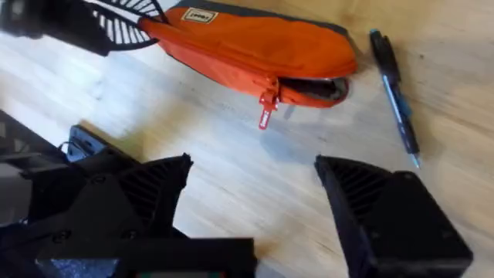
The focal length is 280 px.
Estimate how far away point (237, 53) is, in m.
0.248
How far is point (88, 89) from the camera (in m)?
0.460
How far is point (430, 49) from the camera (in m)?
0.271
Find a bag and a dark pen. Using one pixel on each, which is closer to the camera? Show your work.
Bag: pixel (247, 46), depth ≈ 25.0 cm
Dark pen: pixel (394, 85), depth ≈ 28.3 cm
Depths: 25.0 < 28.3
Closer: bag
